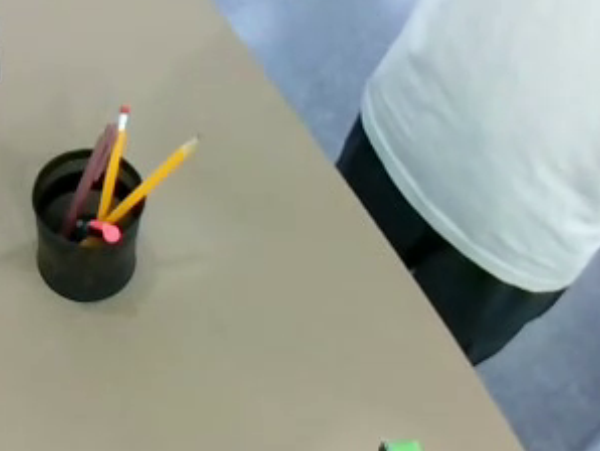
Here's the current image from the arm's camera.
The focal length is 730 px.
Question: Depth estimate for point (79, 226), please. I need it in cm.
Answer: 52.4

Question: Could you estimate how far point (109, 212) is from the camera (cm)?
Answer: 51.2

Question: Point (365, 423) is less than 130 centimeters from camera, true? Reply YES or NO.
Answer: YES

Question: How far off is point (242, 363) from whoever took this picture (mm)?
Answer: 577

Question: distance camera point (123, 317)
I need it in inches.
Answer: 22.4

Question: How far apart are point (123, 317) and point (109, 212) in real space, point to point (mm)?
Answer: 101

